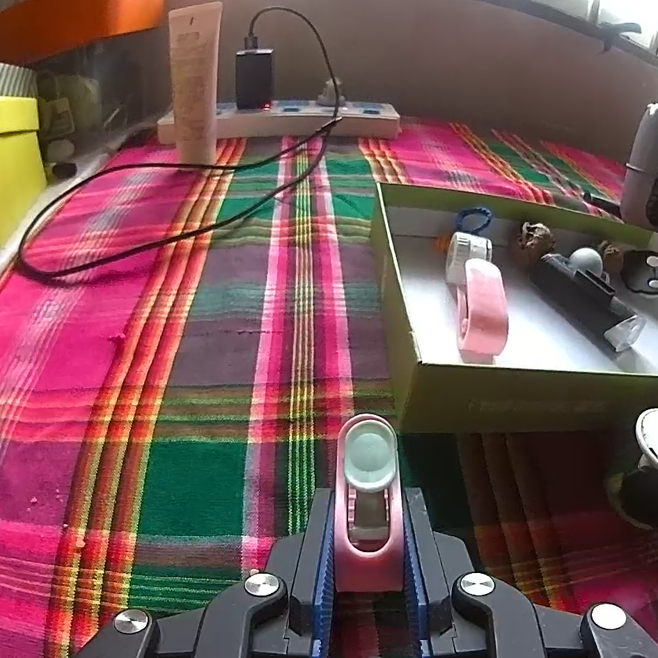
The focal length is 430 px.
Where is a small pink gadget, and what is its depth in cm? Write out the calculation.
Pixel: (367, 521)
Edge pixels: (334, 503), (402, 502)
Span in pixels = sqrt((402 - 334)**2 + (503 - 502)**2) = 68 px
Real span ~ 1.7 cm
Distance from the camera = focal length * real span / span in pixels = 430 * 1.7 / 68 = 10.8 cm
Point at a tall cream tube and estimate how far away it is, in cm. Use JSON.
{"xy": [186, 58], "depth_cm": 23.4}
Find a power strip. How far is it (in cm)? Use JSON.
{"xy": [287, 118], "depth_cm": 36.2}
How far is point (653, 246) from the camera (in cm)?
25.0
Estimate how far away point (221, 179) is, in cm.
29.2
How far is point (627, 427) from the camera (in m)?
0.17
